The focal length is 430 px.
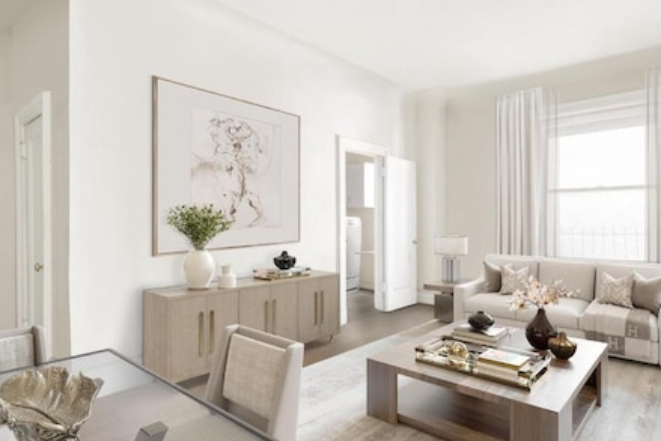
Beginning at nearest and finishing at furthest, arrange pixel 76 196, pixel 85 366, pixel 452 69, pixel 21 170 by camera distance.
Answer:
pixel 85 366, pixel 76 196, pixel 21 170, pixel 452 69

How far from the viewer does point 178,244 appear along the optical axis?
142 inches

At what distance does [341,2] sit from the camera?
3613 mm

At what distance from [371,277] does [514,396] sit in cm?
539

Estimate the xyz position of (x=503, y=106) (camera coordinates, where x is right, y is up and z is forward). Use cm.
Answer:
(222, 146, 522)

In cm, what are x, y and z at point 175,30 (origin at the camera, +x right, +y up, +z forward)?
(-120, 151, 360)

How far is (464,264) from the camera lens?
5.71m

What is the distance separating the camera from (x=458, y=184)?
5.77 metres

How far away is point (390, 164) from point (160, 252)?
3106 mm

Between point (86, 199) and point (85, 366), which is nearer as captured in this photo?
point (85, 366)

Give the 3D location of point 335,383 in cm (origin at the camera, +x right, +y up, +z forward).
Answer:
(5, -120, 316)

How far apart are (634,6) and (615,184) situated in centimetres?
187

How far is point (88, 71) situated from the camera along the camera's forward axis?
3.15 metres

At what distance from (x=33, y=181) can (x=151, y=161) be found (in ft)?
3.34

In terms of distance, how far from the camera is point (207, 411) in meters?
1.39

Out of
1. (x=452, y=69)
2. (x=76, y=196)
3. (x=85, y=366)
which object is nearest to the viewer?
(x=85, y=366)

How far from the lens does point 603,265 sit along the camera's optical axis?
3.98 m

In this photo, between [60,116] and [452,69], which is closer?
[60,116]

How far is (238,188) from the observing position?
401cm

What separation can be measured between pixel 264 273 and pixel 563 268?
305 centimetres

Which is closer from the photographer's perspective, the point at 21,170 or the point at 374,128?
the point at 21,170

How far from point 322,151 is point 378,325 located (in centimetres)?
207

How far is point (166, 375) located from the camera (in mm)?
3156
